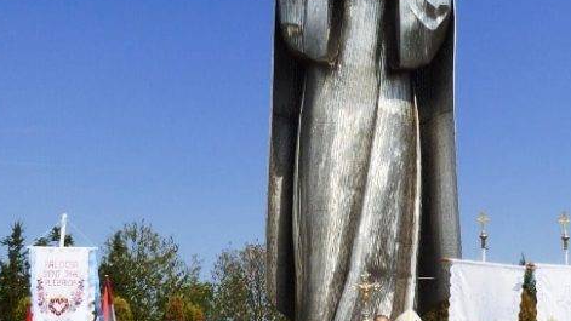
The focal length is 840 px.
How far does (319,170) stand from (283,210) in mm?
873

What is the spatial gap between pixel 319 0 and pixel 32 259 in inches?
208

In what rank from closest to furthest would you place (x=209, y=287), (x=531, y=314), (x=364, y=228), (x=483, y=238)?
(x=364, y=228), (x=483, y=238), (x=531, y=314), (x=209, y=287)

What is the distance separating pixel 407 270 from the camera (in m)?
8.87

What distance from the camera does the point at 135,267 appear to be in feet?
97.2

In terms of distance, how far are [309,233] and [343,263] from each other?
1.63 ft

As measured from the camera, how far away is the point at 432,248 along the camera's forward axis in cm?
939

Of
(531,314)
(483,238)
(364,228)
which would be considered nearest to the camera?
(364,228)

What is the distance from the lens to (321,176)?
8.91 meters

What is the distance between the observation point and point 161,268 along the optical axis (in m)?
30.2

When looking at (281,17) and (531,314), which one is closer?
(281,17)

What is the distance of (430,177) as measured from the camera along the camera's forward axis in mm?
9460

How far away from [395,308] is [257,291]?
2305 cm

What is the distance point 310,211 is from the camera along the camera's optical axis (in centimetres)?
892

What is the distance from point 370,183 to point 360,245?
2.19 ft

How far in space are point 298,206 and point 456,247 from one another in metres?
1.83

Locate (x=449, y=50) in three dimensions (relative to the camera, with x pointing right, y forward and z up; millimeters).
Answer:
(1886, 9598, 1270)

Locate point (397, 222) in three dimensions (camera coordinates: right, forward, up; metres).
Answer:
(1.19, 8.86, -0.66)

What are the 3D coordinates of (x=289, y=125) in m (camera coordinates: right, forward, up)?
(0.05, 9.92, 0.41)

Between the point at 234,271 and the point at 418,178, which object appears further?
the point at 234,271

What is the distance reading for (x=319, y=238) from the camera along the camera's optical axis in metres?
8.78

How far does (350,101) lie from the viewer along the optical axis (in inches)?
357

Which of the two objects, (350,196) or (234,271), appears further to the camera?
(234,271)
